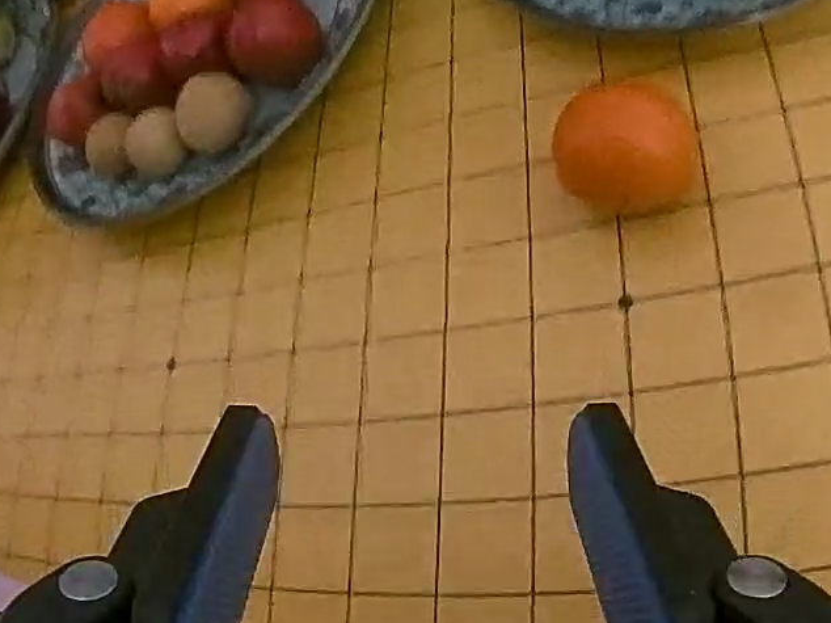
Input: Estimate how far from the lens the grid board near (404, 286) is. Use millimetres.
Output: ~217 millimetres
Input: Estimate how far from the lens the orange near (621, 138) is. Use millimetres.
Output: ~178 millimetres
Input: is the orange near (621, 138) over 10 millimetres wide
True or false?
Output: true
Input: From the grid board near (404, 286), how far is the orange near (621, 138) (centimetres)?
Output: ~7.3 centimetres
